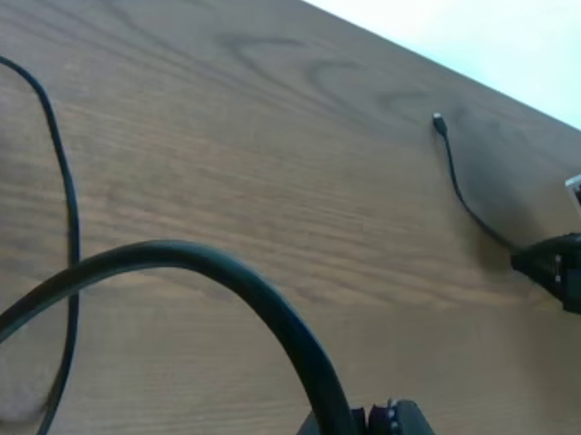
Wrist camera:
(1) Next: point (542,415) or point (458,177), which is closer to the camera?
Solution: Point (542,415)
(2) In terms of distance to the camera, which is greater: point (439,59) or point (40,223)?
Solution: Point (439,59)
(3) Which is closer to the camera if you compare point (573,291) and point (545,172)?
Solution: Point (573,291)
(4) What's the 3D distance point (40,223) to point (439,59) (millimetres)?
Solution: 579 mm
